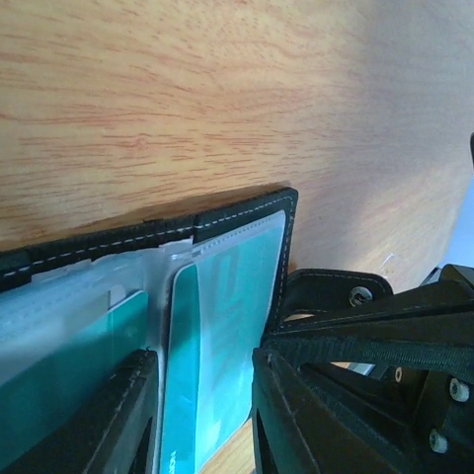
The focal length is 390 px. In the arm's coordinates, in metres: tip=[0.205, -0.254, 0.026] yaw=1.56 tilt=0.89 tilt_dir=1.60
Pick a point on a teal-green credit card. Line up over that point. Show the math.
Teal-green credit card: pixel (9, 420)
Spot straight below the gripper: (171, 350)
Error right in the picture ≈ -0.041 m
Error up in the picture ≈ 0.012 m (as if seen from straight overhead; perspective puts the point's pixel below the landing spot)
Picture right, in the arm's axes = (cos(yaw), sin(yaw)) = (cos(1.56), sin(1.56)) = (0.011, 1.000)
Picture up, in the arm's axes = (-sin(yaw), cos(yaw)) = (-1.000, 0.011)
Move = error right · picture right + error up · picture up = -0.041 · (0.011, 1.000) + 0.012 · (-1.000, 0.011) = (-0.012, -0.041) m
Target = tip + move = (0.205, -0.254) + (-0.012, -0.041) = (0.193, -0.295) m
Length of the move = √((-0.012)² + (-0.041)²) = 0.043 m
Lined up already (within 0.02 m)? 0.043 ≥ 0.02, so no
